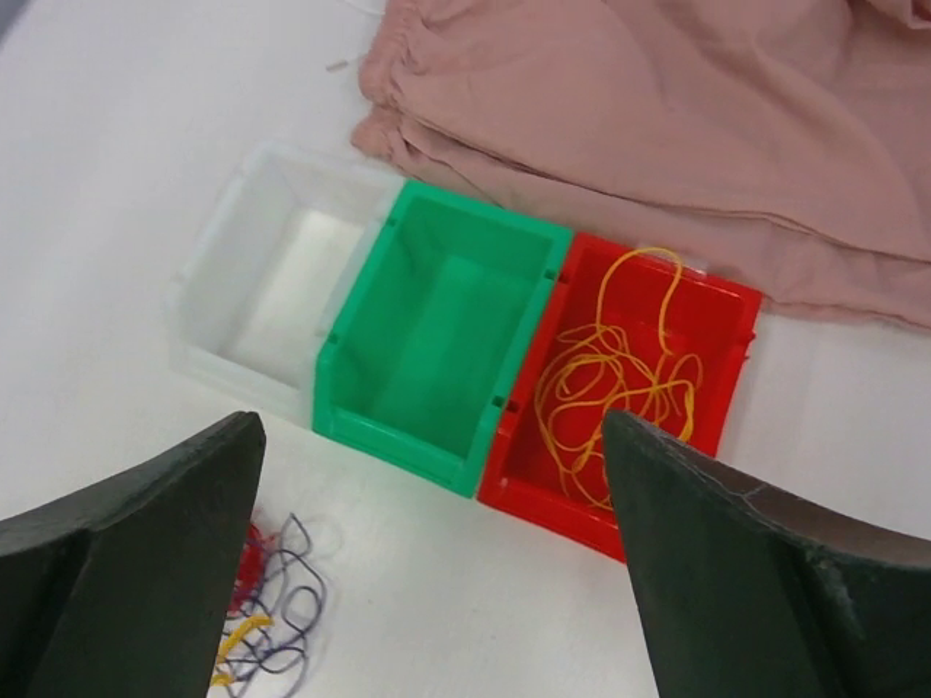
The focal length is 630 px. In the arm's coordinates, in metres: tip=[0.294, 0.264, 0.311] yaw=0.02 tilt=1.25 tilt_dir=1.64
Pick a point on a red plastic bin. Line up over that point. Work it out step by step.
Red plastic bin: at (713, 306)
Spot straight below the gripper: (493, 527)
Error right in the image ≈ 0.146 m
Error up in the image ≈ 0.127 m
Image right, in the arm's axes = (cos(yaw), sin(yaw)) = (cos(0.02), sin(0.02)) = (1.000, 0.020)
Image up, in the arm's axes = (-sin(yaw), cos(yaw)) = (-0.020, 1.000)
Move = error right × image right + error up × image up = 0.146 × (1.000, 0.020) + 0.127 × (-0.020, 1.000) = (0.143, 0.130) m
Goal = tip + move = (0.294, 0.264) + (0.143, 0.130) = (0.437, 0.394) m
Distance to move = √(0.143² + 0.130²) = 0.193 m
Lined up to begin with (within 0.02 m)? 0.193 ≥ 0.02, so no
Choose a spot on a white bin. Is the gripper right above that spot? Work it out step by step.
White bin: at (264, 279)
Spot straight below the gripper: (493, 527)
Error right in the image ≈ -0.178 m
Error up in the image ≈ 0.195 m
Image right, in the arm's axes = (cos(yaw), sin(yaw)) = (cos(0.02), sin(0.02)) = (1.000, 0.020)
Image up, in the arm's axes = (-sin(yaw), cos(yaw)) = (-0.020, 1.000)
Move = error right × image right + error up × image up = -0.178 × (1.000, 0.020) + 0.195 × (-0.020, 1.000) = (-0.182, 0.191) m
Goal = tip + move = (0.294, 0.264) + (-0.182, 0.191) = (0.112, 0.455) m
Distance to move = √((-0.182)² + 0.191²) = 0.264 m
Lined up (within 0.02 m)? 0.264 ≥ 0.02, so no
